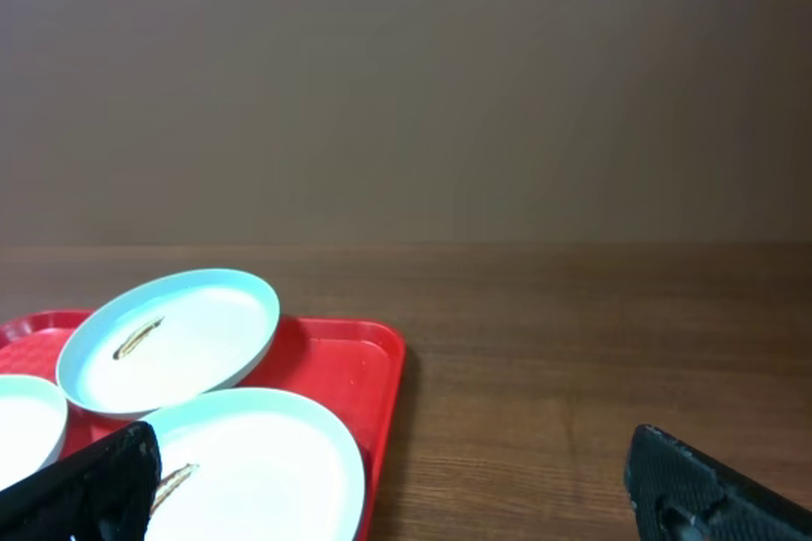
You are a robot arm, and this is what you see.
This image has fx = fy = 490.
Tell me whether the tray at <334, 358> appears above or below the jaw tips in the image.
above
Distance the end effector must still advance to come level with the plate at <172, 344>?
30.2 cm
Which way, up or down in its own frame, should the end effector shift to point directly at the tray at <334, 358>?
down
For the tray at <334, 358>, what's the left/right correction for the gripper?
5.2 cm left
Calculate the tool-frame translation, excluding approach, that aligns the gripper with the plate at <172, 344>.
20.4 cm left; 17.7 cm down
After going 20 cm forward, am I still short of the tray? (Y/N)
Y
